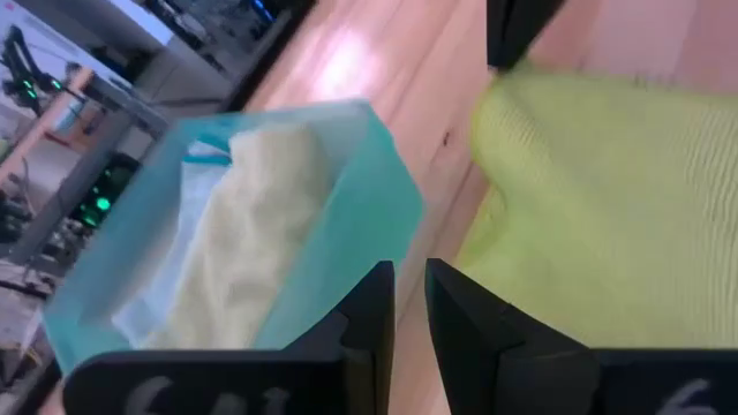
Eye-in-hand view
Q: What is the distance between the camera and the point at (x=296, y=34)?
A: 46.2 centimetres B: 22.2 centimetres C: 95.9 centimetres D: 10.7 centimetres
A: A
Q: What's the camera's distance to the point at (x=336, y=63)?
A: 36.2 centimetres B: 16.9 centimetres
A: A
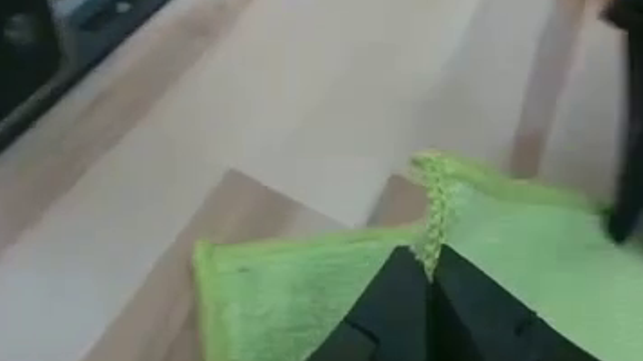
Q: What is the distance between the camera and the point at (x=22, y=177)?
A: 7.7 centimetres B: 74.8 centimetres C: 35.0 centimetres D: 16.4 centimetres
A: D
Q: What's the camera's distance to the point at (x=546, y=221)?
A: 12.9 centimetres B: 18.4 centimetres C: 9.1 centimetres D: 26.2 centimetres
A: B
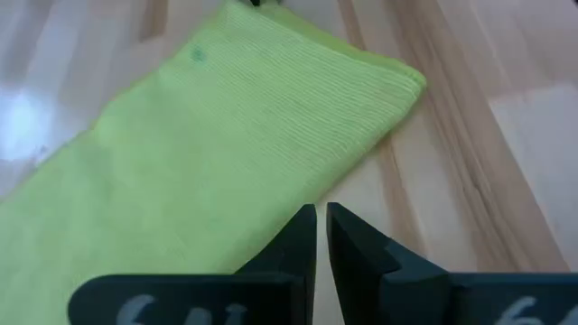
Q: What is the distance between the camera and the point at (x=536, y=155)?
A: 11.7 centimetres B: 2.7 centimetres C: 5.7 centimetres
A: A
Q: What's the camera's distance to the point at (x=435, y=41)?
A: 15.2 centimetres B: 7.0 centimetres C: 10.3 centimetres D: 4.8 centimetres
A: A
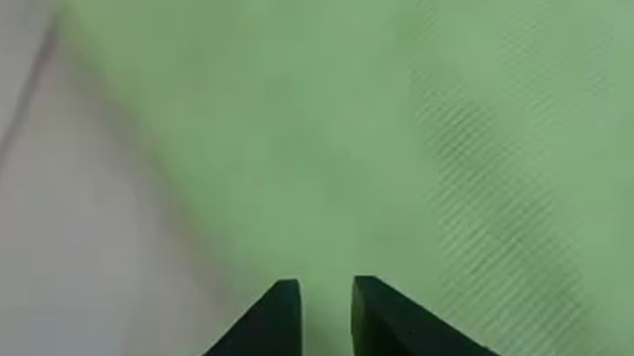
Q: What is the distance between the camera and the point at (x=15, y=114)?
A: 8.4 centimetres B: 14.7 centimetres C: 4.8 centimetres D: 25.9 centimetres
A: B
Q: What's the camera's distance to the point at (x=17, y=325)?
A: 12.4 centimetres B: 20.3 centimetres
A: A
